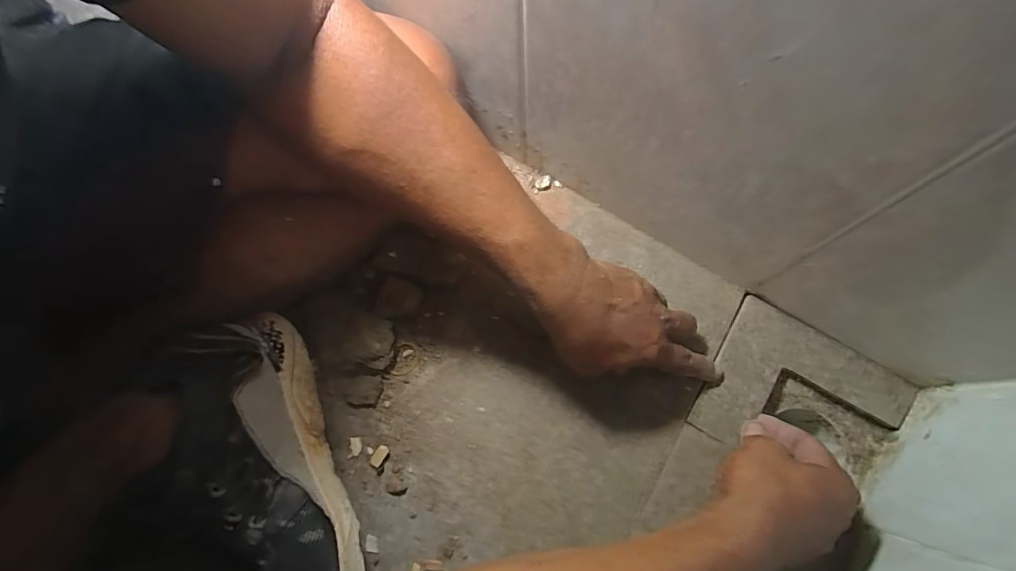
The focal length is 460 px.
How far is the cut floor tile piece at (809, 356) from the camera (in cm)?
41.1
